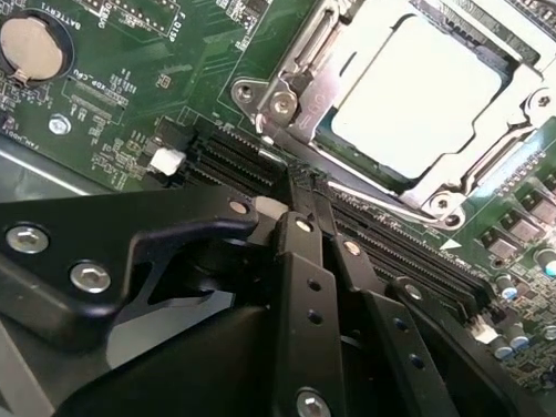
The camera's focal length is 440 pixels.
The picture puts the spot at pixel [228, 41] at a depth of 14.1 cm.
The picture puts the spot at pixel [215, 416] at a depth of 6.2 cm.
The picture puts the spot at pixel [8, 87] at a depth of 15.2 cm.
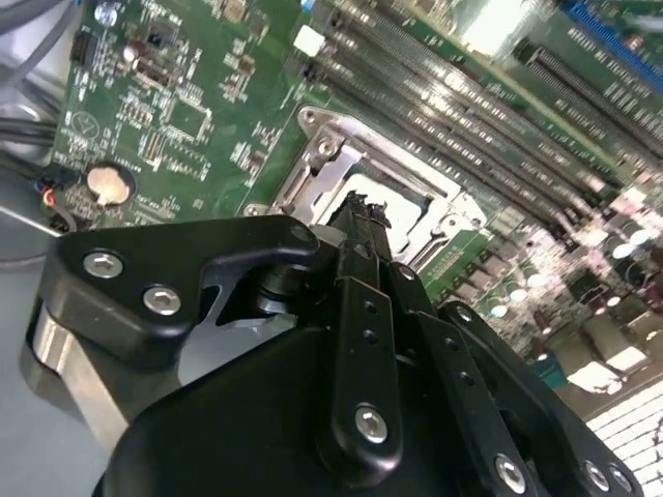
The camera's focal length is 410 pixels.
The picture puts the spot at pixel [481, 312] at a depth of 23.2 cm.
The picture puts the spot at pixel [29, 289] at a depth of 18.4 cm.
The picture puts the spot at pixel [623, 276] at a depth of 20.6 cm.
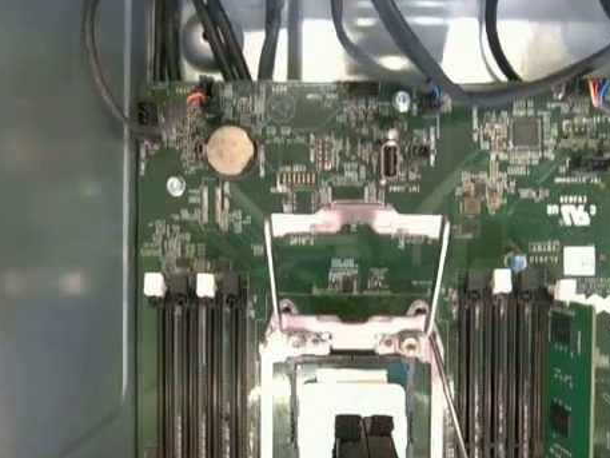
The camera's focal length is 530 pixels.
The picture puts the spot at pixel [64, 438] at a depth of 17.4 cm.
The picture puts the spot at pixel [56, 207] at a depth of 16.9 cm.
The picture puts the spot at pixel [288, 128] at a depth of 22.2 cm.
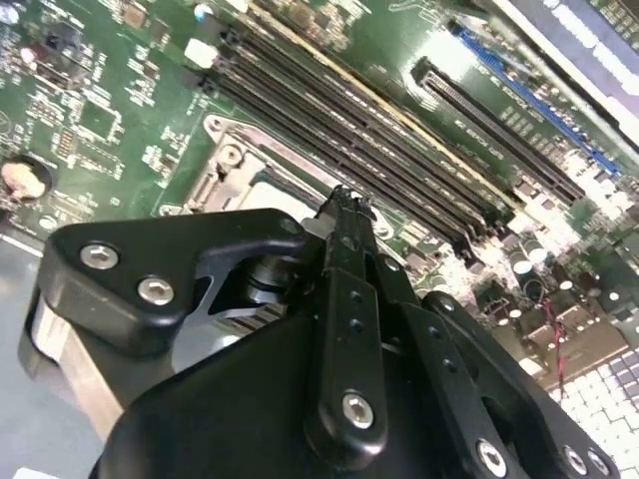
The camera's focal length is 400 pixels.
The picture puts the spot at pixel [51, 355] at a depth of 7.4 cm.
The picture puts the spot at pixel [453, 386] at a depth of 7.7 cm.
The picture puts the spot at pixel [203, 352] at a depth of 23.4 cm.
